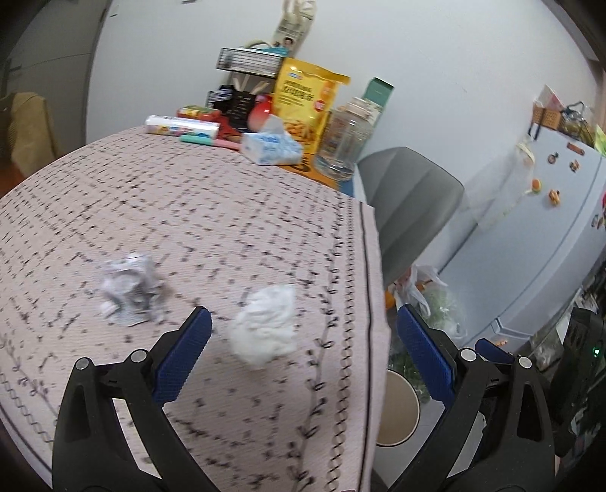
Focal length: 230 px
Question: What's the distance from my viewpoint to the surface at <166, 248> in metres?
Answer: About 0.236 meters.

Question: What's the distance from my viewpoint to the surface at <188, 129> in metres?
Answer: About 0.478 meters.

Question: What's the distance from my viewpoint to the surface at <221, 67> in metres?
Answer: About 0.669 meters.

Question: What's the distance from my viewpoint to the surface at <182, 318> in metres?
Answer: About 0.184 meters.

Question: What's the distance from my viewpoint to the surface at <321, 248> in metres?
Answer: About 0.343 meters.

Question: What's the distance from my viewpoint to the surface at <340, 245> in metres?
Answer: About 0.370 meters.

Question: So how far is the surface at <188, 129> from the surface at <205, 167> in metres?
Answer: About 0.172 meters.

